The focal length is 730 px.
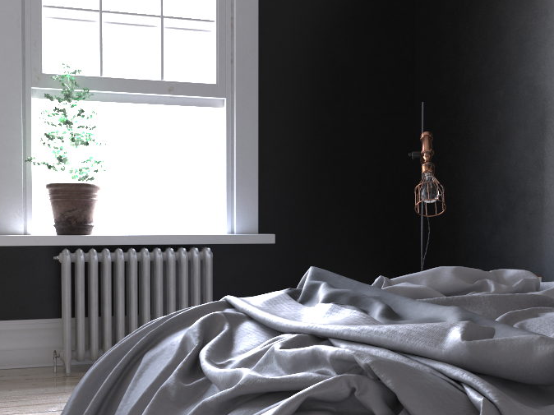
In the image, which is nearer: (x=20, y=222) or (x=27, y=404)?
(x=27, y=404)

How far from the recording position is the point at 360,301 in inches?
91.8

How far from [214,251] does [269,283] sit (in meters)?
0.50

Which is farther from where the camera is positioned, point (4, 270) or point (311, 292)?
point (4, 270)

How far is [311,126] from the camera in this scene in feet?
18.7

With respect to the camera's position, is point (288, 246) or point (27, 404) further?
point (288, 246)

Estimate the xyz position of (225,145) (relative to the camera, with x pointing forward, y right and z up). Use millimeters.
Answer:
(5343, -377, 449)

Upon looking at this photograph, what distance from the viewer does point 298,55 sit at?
567 centimetres

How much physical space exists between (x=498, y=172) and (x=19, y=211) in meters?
3.23

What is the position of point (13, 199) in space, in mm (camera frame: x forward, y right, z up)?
(4771, -1749, 55)

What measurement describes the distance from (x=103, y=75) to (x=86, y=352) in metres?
1.90

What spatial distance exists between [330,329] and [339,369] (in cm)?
34

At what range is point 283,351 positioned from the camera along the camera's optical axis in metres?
1.67

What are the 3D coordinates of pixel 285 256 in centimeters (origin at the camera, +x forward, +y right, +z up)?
(560, 7, -38)

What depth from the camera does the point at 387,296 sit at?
96.7 inches

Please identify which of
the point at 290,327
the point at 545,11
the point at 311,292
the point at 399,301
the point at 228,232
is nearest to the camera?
the point at 290,327

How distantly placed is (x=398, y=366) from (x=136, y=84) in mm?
4083

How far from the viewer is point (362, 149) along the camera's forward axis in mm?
5850

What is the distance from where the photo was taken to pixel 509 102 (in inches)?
194

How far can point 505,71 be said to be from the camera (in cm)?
498

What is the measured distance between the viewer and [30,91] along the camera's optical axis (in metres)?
4.86

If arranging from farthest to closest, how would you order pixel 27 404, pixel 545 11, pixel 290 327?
pixel 545 11 → pixel 27 404 → pixel 290 327

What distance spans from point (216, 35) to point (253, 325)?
3.46 m
